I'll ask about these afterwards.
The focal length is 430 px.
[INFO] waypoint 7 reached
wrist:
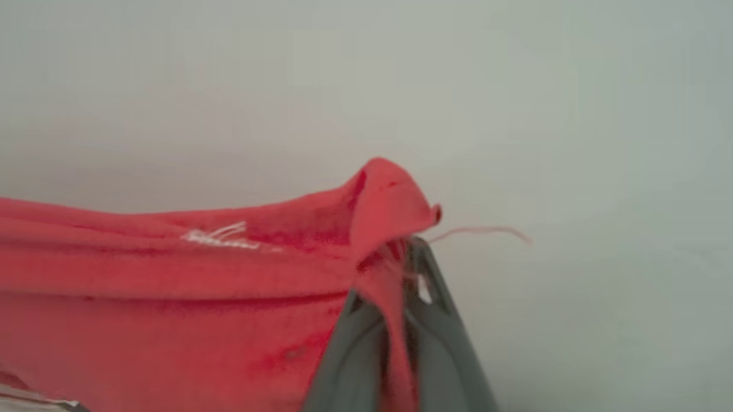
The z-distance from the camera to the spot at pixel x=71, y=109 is 258 mm.
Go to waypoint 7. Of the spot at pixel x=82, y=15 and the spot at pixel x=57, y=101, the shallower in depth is the spot at pixel x=82, y=15.
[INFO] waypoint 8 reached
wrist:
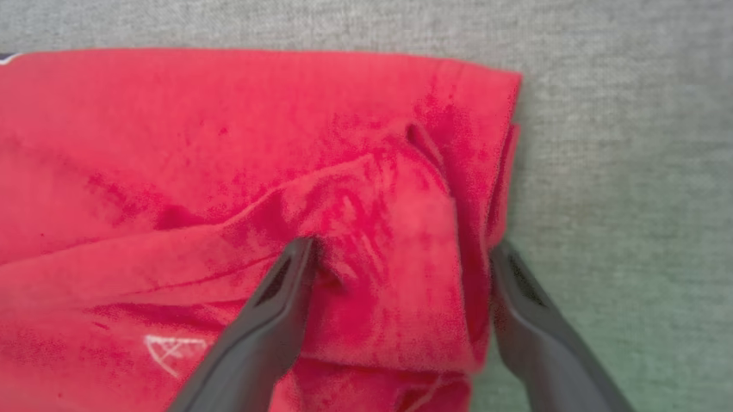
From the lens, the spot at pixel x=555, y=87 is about 90 mm away.
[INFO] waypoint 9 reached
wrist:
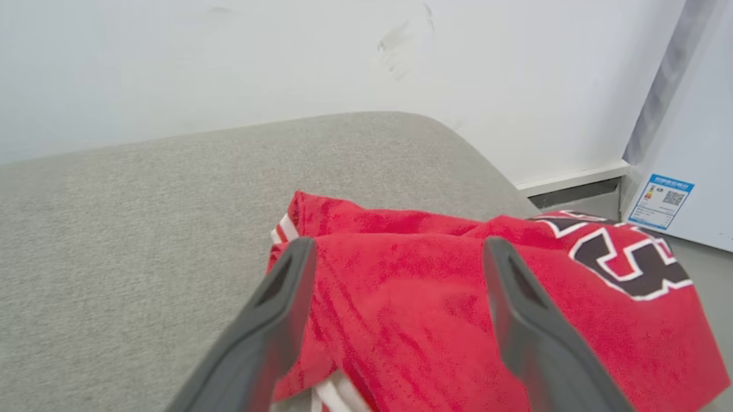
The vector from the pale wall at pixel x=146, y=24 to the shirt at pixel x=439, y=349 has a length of 488 mm.
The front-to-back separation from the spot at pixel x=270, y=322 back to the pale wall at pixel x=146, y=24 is 399 mm.
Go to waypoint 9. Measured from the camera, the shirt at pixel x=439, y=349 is 156 mm away.
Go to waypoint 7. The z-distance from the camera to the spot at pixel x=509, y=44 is 181 mm.
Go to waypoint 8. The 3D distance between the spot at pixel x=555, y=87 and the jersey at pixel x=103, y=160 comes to 127 mm.
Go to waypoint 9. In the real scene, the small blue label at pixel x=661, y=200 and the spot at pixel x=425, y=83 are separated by 471 mm, point to point.
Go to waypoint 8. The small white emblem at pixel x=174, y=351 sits 123 mm from the camera.
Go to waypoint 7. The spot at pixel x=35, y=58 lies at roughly 243 mm from the camera.
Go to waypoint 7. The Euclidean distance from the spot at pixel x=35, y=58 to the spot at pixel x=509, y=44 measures 252 mm.
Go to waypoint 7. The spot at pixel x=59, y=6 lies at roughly 222 mm from the camera.
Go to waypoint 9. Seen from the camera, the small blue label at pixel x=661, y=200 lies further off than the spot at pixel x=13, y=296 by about 471 mm.
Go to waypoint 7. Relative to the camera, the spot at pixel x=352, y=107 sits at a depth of 215 mm.
